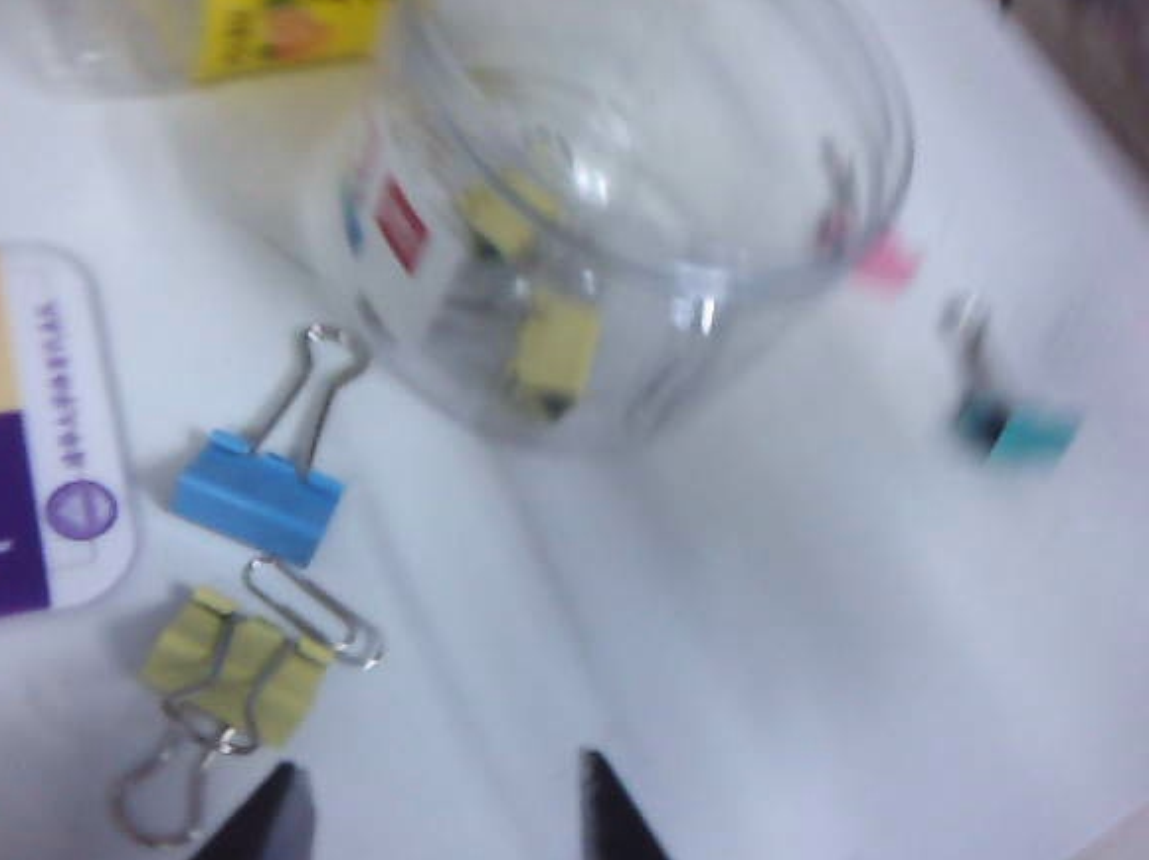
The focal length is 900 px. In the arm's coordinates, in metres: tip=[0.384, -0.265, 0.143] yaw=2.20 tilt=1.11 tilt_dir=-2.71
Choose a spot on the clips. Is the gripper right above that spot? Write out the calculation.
Clips: pixel (242, 665)
Spot straight below the gripper: (326, 854)
Gap right in the picture ≈ -0.019 m
Gap up in the picture ≈ 0.026 m
Picture right, in the arm's axes = (cos(yaw), sin(yaw)) = (cos(2.20), sin(2.20)) = (-0.589, 0.808)
Picture up, in the arm's axes = (-sin(yaw), cos(yaw)) = (-0.808, -0.589)
Move = gap right × picture right + gap up × picture up = -0.019 × (-0.589, 0.808) + 0.026 × (-0.808, -0.589) = (-0.010, -0.031) m
Goal = tip + move = (0.384, -0.265) + (-0.010, -0.031) = (0.374, -0.296) m
Distance to move = √((-0.010)² + (-0.031)²) = 0.033 m
Lined up (within 0.02 m)? 0.033 ≥ 0.02, so no
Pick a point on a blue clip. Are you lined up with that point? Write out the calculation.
Blue clip: pixel (262, 495)
Spot straight below the gripper: (326, 854)
Gap right in the picture ≈ -0.022 m
Gap up in the picture ≈ 0.053 m
Picture right, in the arm's axes = (cos(yaw), sin(yaw)) = (cos(2.20), sin(2.20)) = (-0.589, 0.808)
Picture up, in the arm's axes = (-sin(yaw), cos(yaw)) = (-0.808, -0.589)
Move = gap right × picture right + gap up × picture up = -0.022 × (-0.589, 0.808) + 0.053 × (-0.808, -0.589) = (-0.030, -0.049) m
Goal = tip + move = (0.384, -0.265) + (-0.030, -0.049) = (0.354, -0.314) m
Distance to move = √((-0.030)² + (-0.049)²) = 0.057 m
Lined up (within 0.02 m)? 0.057 ≥ 0.02, so no
